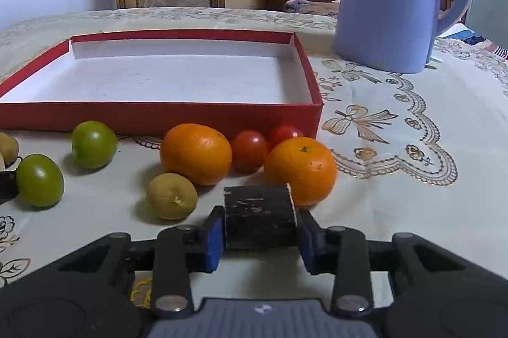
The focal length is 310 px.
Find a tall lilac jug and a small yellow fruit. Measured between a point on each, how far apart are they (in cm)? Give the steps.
Tall lilac jug: at (387, 29), depth ≈ 37.6 cm
Small yellow fruit: at (170, 194), depth ≈ 16.2 cm
Difference in the image plane ≈ 28.3 cm
Depth difference = 37.6 - 16.2 = 21.4 cm
Total distance = √(difference in the image plane² + depth difference²) = √(28.3² + 21.4²) = 35.5 cm
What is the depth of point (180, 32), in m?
0.375
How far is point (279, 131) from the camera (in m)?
0.214
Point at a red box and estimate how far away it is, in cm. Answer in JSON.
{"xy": [136, 81], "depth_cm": 31.9}
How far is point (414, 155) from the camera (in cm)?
23.2
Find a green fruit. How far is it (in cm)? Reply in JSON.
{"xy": [39, 177], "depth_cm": 15.4}
